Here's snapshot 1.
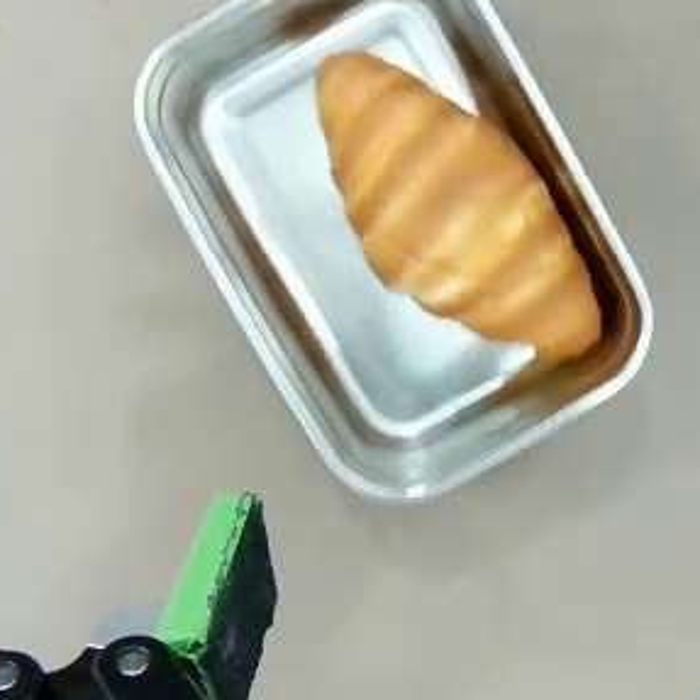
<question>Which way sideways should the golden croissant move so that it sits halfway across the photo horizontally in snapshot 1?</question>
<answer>left</answer>
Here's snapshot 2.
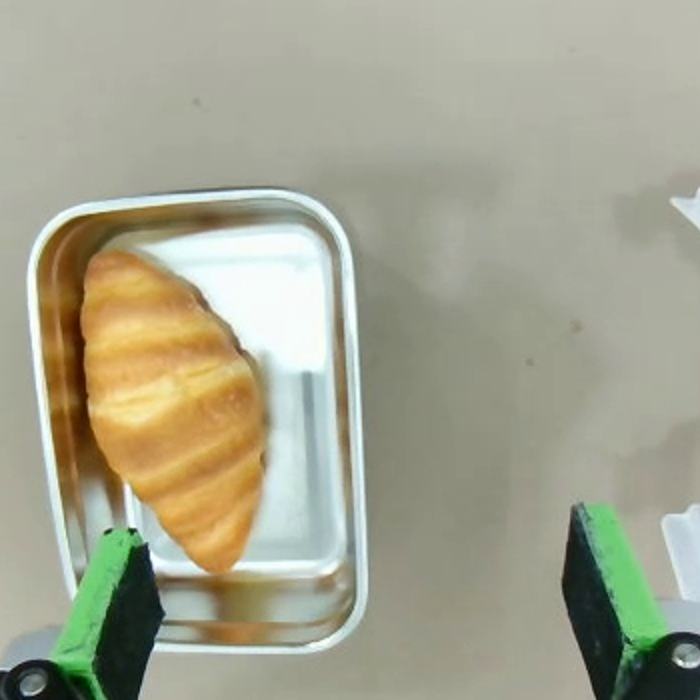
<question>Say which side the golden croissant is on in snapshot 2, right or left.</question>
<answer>left</answer>
